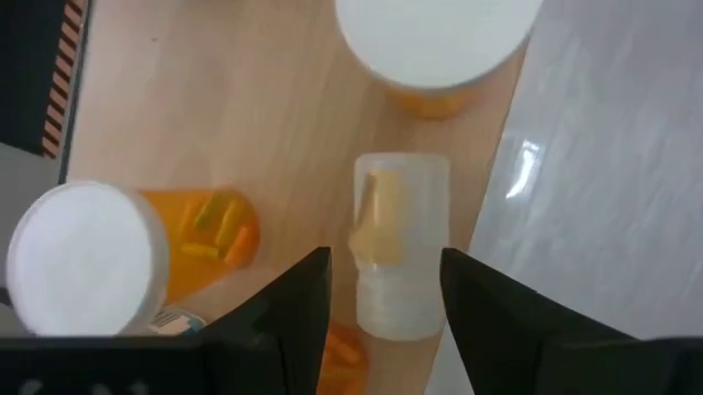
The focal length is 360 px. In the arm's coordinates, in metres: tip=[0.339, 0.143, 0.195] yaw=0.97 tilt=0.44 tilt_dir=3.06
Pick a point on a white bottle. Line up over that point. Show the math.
White bottle: at (398, 258)
Going straight down, the gripper lands at: (395, 255)
Gap right in the image: about 0.001 m
Gap up in the image: about -0.001 m
Image right, in the arm's axes = (cos(yaw), sin(yaw)) = (cos(0.97), sin(0.97)) = (0.565, 0.825)
Image up, in the arm's axes = (-sin(yaw), cos(yaw)) = (-0.825, 0.565)
Move = gap right * image right + gap up * image up = 0.001 * (0.565, 0.825) + (-0.001) * (-0.825, 0.565) = (0.001, 0.000) m
Goal = tip + move = (0.339, 0.143) + (0.001, 0.000) = (0.340, 0.143) m
Distance to move = sqrt(0.001^2 + 0.000^2) = 0.001 m
Lined up already (within 0.02 m)? 0.001 < 0.02, so yes
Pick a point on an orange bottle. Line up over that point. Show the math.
Orange bottle: at (122, 258)
Going straight down, the gripper lands at: (395, 255)
Gap right in the image: about -0.061 m
Gap up in the image: about 0.004 m
Image right, in the arm's axes = (cos(yaw), sin(yaw)) = (cos(0.97), sin(0.97)) = (0.565, 0.825)
Image up, in the arm's axes = (-sin(yaw), cos(yaw)) = (-0.825, 0.565)
Move = gap right * image right + gap up * image up = -0.061 * (0.565, 0.825) + 0.004 * (-0.825, 0.565) = (-0.038, -0.048) m
Goal = tip + move = (0.339, 0.143) + (-0.038, -0.048) = (0.301, 0.095) m
Distance to move = sqrt((-0.038)^2 + (-0.048)^2) = 0.061 m
Lined up already (within 0.02 m)? 0.061 >= 0.02, so no
